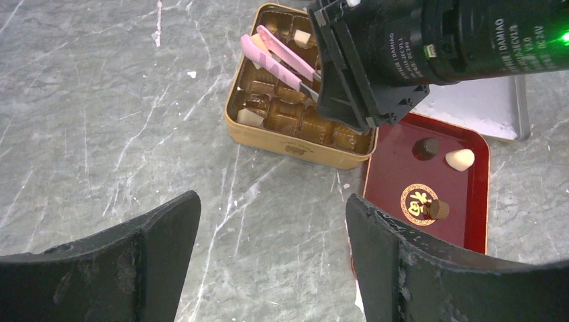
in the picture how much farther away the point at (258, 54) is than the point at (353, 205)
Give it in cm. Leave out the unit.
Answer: 18.2
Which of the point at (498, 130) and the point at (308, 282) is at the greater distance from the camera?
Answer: point at (498, 130)
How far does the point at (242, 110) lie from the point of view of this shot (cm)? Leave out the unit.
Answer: 35.5
